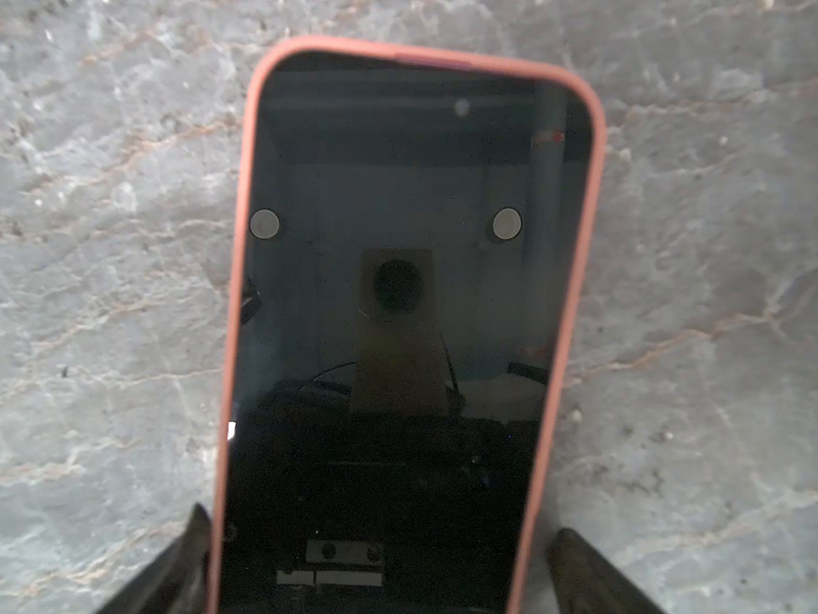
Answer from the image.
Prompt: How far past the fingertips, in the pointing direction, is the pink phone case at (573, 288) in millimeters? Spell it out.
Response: twenty-two millimetres

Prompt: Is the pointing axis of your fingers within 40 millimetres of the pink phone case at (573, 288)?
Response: nope

